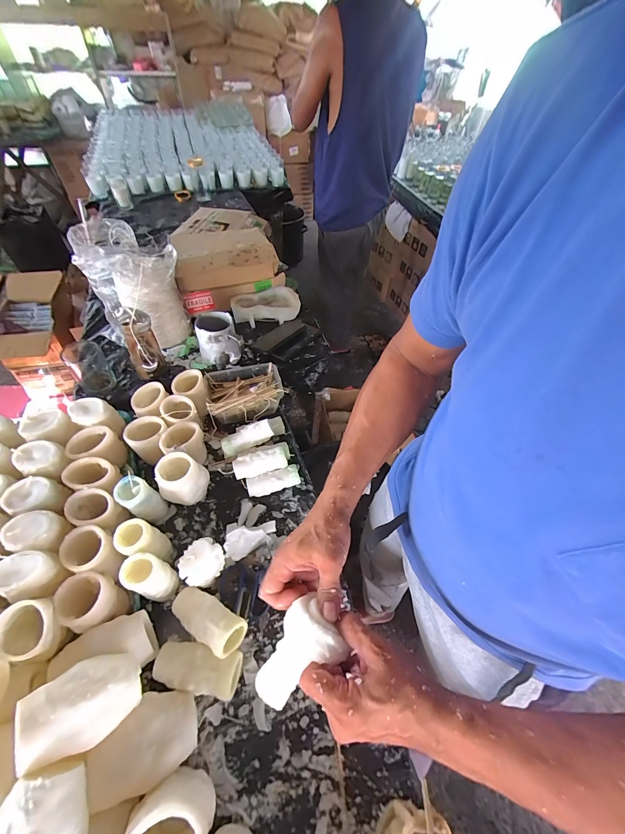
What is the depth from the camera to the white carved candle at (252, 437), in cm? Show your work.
Opposite edges: (221, 449), (282, 421)
Real size parallel to the image plane ≈ 13.9 cm
Size in pixels = sqrt((282 - 221)^2 + (449 - 421)^2) = 67 px
Focal length ≈ 320 px
Depth = focal length * real size / size in pixels = 320 * 13.9 / 67 = 66.4 cm
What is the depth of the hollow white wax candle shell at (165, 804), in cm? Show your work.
Opposite edges: (130, 816), (214, 815)
Real size parallel to the image plane ≈ 9.1 cm
Size in pixels = sqrt((214 - 130)^2 + (816 - 815)^2) = 84 px
Depth = focal length * real size / size in pixels = 320 * 9.1 / 84 = 34.7 cm
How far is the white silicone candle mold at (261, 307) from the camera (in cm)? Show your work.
Opposite edges: (233, 316), (300, 300)
Real size parallel to the image plane ≈ 19.0 cm
Size in pixels = sqrt((300 - 233)^2 + (316 - 300)^2) = 69 px
Depth = focal length * real size / size in pixels = 320 * 19.0 / 69 = 88.1 cm
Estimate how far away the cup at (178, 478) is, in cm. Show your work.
Opposite edges: (155, 478), (210, 478)
Real size parallel to the image plane ≈ 10.0 cm
Size in pixels = 210 - 155 = 55 px
Depth = focal length * real size / size in pixels = 320 * 10.0 / 55 = 58.2 cm
